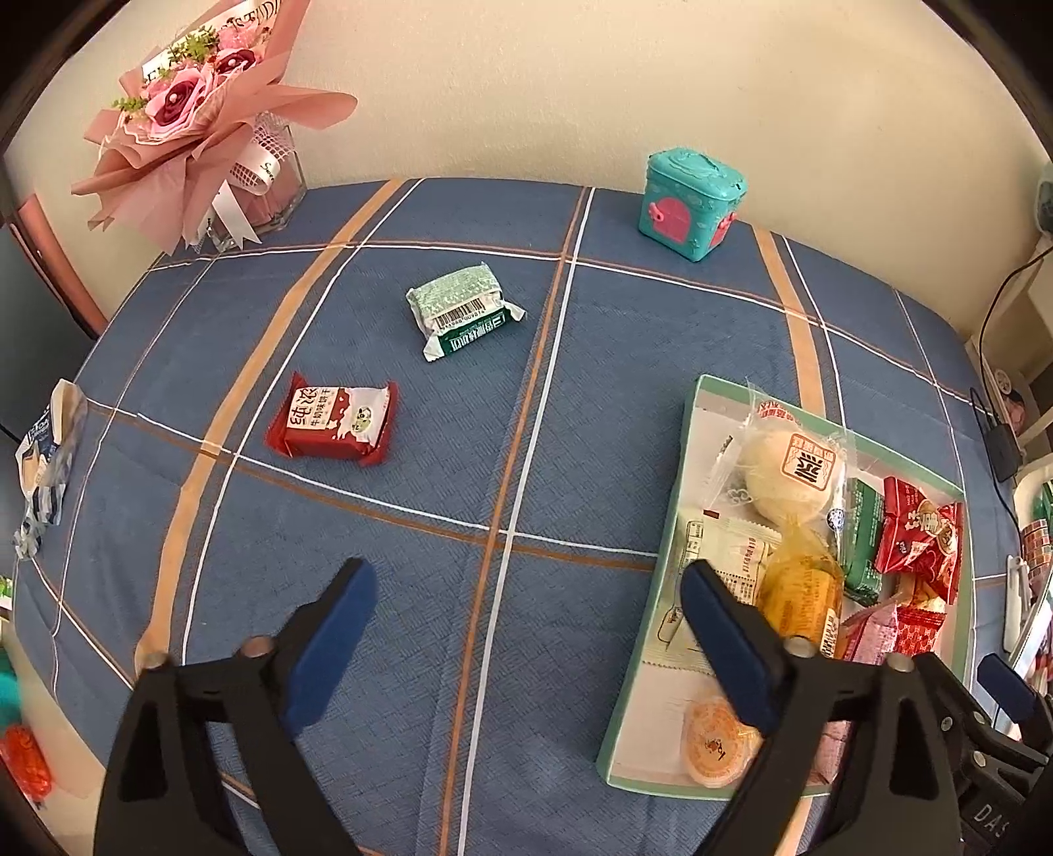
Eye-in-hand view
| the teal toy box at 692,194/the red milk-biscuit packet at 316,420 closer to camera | red milk-biscuit packet |
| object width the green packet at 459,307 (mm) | 60 |
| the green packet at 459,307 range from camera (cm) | 25.5 |
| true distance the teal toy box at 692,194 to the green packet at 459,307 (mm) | 216 |
